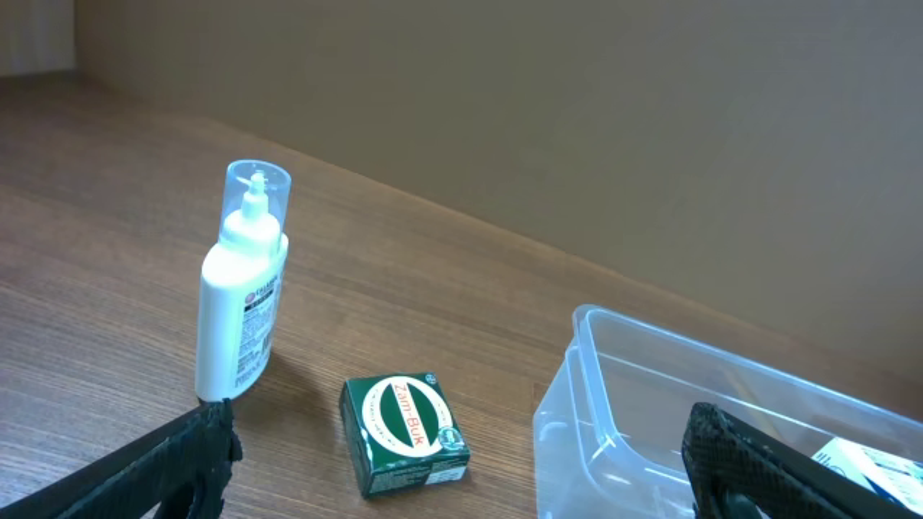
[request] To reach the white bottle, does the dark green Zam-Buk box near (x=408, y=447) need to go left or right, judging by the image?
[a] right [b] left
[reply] [b] left
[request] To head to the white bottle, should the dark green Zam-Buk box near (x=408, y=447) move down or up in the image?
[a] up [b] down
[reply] [a] up
